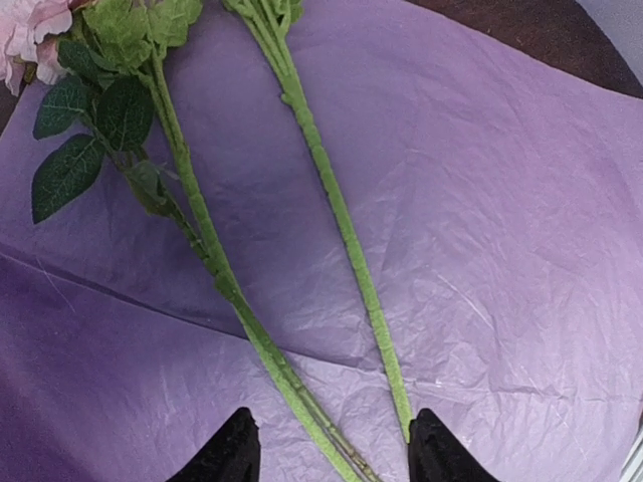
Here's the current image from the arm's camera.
[request] Depth estimate for the spot at pixel (115, 38), please. Measure in cm. Roughly is fine.
[reply] 14
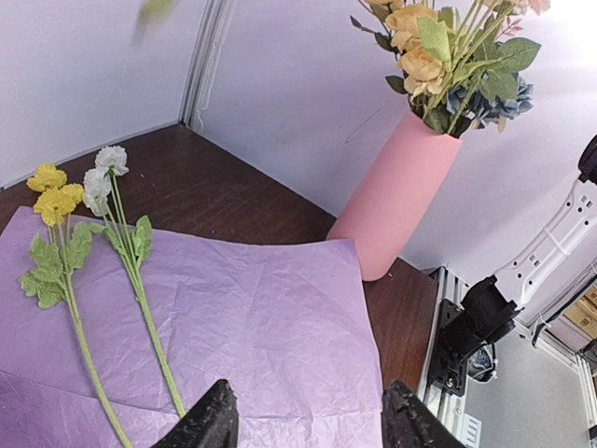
[request] Depth estimate for the spot at pixel (83, 388), please. Measure in cm. Roughly is fine.
[reply] 23
